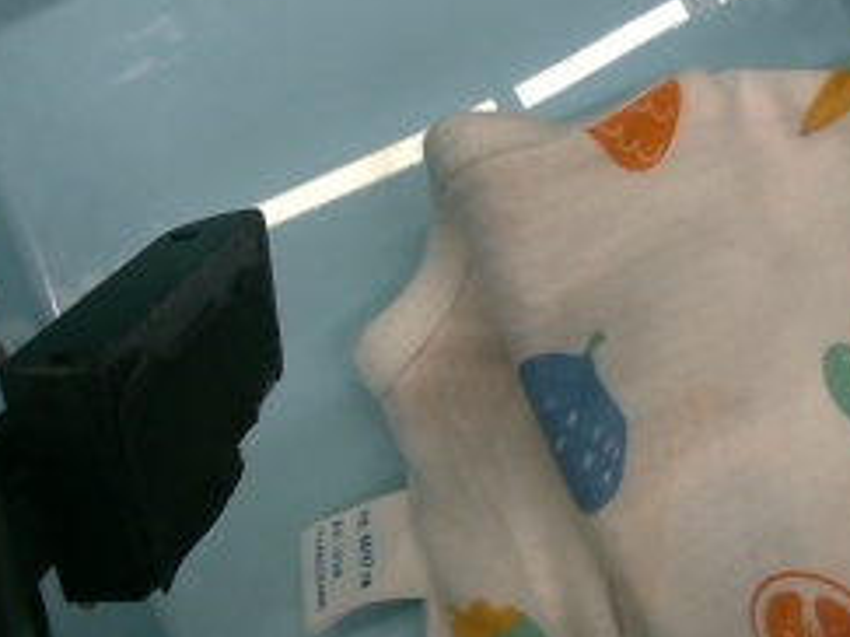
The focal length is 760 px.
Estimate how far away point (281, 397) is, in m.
0.16
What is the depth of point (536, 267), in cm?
13.3
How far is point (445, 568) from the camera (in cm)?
13.7
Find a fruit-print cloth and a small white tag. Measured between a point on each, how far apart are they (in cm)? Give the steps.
Fruit-print cloth: at (701, 533), depth ≈ 13.7 cm
Small white tag: at (362, 565), depth ≈ 14.2 cm
Offset across the image ≈ 6.3 cm
Depth offset = 14.2 − 13.7 = 0.5 cm
Total distance = √(offset across the image² + depth offset²) = √(6.3² + 0.5²) = 6.3 cm
